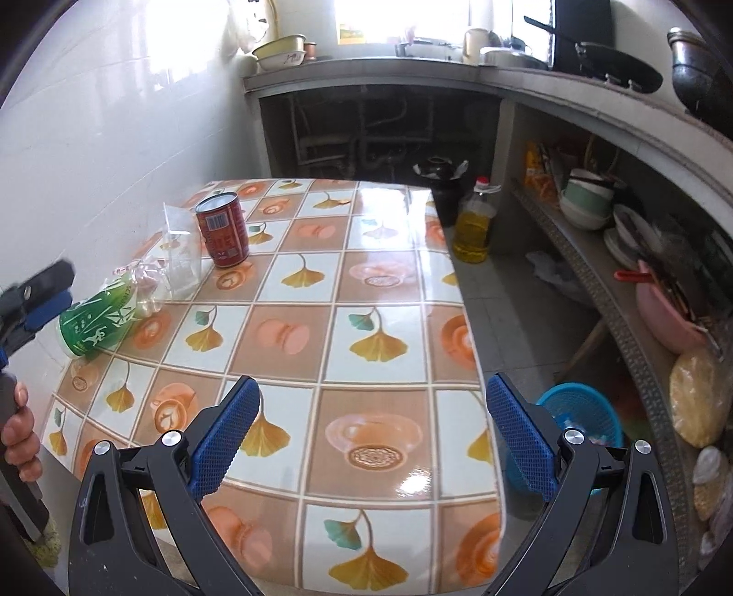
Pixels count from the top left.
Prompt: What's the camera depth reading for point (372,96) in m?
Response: 0.957 metres

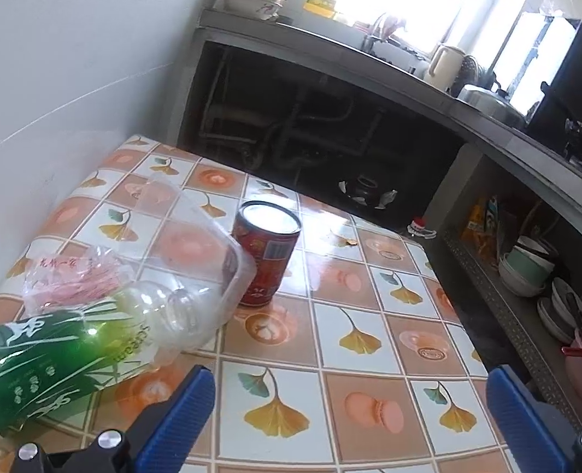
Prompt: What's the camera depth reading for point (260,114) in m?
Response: 1.485 metres

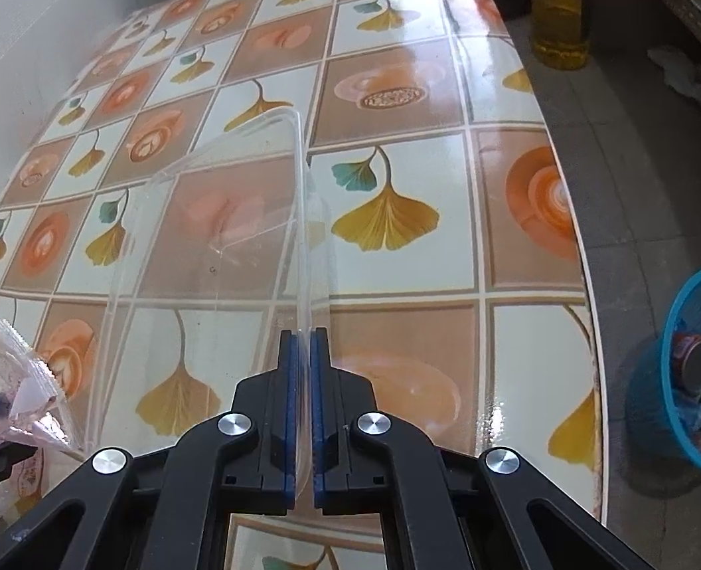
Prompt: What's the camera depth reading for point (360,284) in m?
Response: 0.184 metres

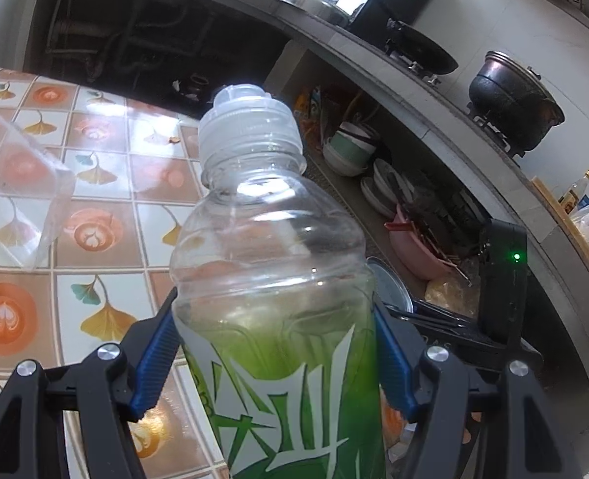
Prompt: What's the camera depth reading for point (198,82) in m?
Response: 1.089 metres

